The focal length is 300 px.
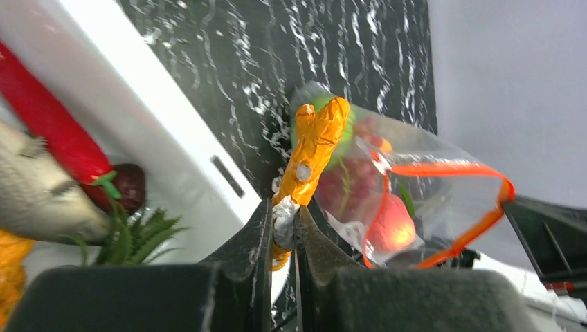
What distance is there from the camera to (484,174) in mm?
271

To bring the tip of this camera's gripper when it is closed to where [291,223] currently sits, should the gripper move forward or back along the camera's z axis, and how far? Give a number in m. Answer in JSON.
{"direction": "back", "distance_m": 0.022}

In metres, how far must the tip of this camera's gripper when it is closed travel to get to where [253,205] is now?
0.081

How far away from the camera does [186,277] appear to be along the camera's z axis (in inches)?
1.32

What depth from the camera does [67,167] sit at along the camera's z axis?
0.231 meters

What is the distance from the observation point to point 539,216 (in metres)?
0.270

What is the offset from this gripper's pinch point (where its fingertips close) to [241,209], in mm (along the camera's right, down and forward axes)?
(-32, 11, 70)

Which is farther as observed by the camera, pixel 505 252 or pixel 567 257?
pixel 505 252

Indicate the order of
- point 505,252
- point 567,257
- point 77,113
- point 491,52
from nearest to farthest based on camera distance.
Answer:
point 77,113, point 567,257, point 491,52, point 505,252

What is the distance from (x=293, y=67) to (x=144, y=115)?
0.292 meters

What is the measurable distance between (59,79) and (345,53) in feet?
1.341

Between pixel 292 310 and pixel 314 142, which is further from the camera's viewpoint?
pixel 292 310

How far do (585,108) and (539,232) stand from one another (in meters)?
0.497

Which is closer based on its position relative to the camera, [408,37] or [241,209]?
[241,209]

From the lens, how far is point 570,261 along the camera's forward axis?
27.3 centimetres

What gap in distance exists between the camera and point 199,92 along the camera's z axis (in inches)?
13.42

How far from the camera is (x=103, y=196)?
0.789ft

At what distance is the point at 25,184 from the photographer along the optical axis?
216mm

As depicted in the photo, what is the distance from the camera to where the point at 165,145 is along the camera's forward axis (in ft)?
0.646

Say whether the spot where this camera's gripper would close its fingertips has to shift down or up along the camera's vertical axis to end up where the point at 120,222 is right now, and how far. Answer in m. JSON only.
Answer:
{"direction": "down", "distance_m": 0.024}

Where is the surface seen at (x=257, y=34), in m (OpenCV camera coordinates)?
(-0.040, -0.173, 0.385)

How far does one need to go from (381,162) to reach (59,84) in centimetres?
26.1

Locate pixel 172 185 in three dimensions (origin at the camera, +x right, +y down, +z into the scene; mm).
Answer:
(-101, 14, 260)

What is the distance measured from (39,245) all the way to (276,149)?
0.276m

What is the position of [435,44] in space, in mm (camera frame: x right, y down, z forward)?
(355, -299, 714)

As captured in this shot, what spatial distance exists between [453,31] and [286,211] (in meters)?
0.766

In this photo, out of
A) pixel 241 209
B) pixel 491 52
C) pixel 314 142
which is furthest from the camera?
pixel 491 52
